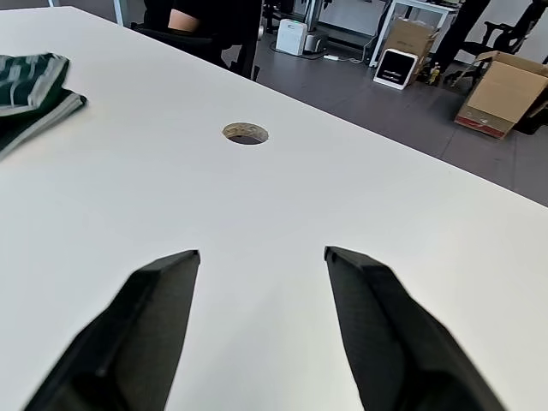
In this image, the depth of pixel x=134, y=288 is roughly 0.067 meters.
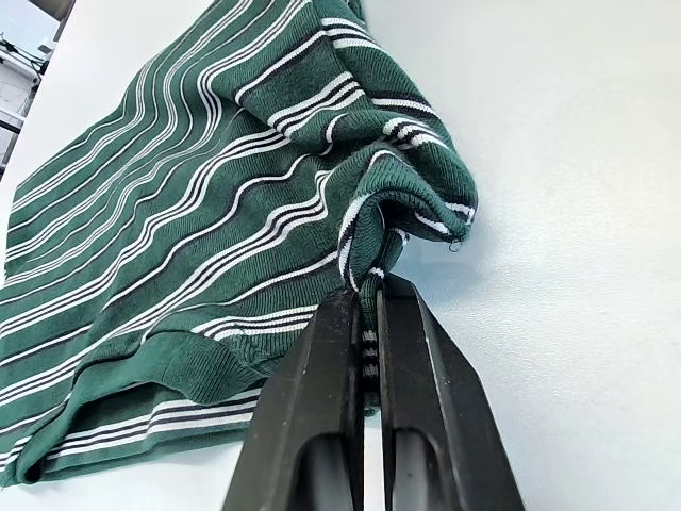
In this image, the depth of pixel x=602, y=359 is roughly 0.089 meters.
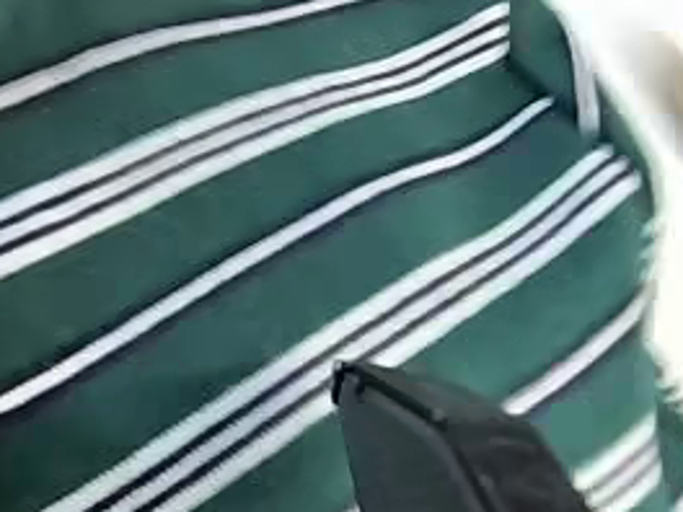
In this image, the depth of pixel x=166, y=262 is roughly 0.117 meters.
